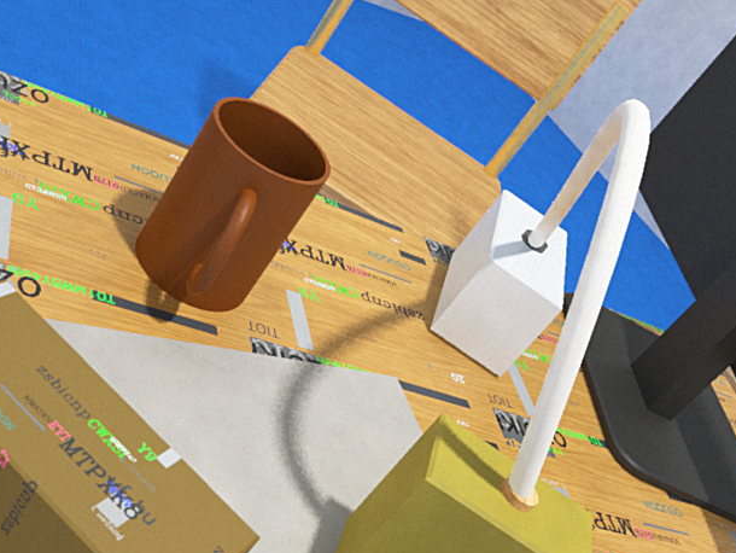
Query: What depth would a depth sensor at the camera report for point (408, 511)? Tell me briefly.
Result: I'd estimate 44.6 cm.
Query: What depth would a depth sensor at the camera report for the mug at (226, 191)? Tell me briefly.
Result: I'd estimate 54.7 cm.
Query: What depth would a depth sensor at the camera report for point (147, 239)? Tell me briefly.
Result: I'd estimate 58.7 cm.
